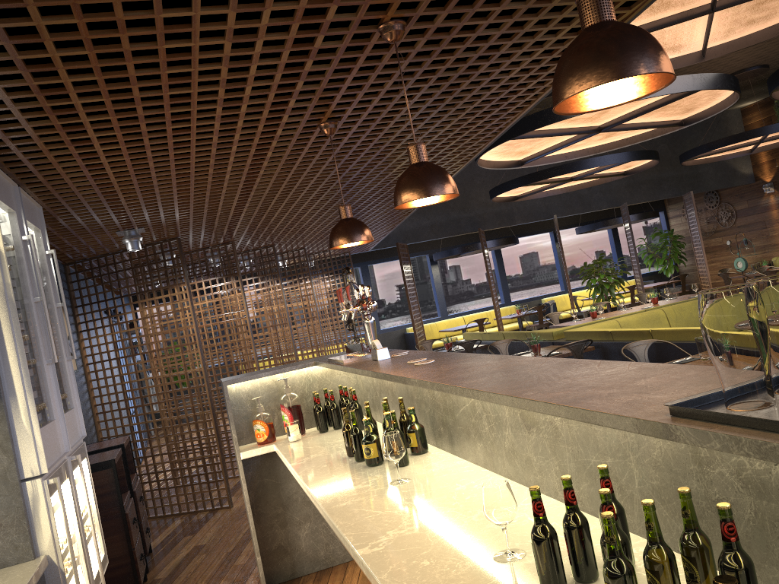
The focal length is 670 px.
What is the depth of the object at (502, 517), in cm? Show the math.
Endpoints: (495, 479), (510, 562)
Real size ≈ 23.3 cm
Size in the image = sqrt((510 - 495)^2 + (562 - 479)^2) = 84 px
Distance from the camera = focal length * real size / size in the image = 670 * 23.3 / 84 = 185.8 cm
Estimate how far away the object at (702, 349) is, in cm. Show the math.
Endpoints: (698, 336), (705, 359)
Real size ≈ 18.7 cm
Size in the image = sqrt((705 - 698)^2 + (359 - 336)^2) = 24 px
Distance from the camera = focal length * real size / size in the image = 670 * 18.7 / 24 = 522.0 cm
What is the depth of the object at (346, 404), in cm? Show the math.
Endpoints: (343, 386), (348, 418)
Real size ≈ 21.6 cm
Size in the image = sqrt((348 - 343)^2 + (418 - 386)^2) = 32 px
Distance from the camera = focal length * real size / size in the image = 670 * 21.6 / 32 = 452.3 cm
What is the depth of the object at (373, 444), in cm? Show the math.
Endpoints: (365, 417), (375, 465)
Real size ≈ 23.7 cm
Size in the image = sqrt((375 - 365)^2 + (465 - 417)^2) = 49 px
Distance from the camera = focal length * real size / size in the image = 670 * 23.7 / 49 = 324.1 cm
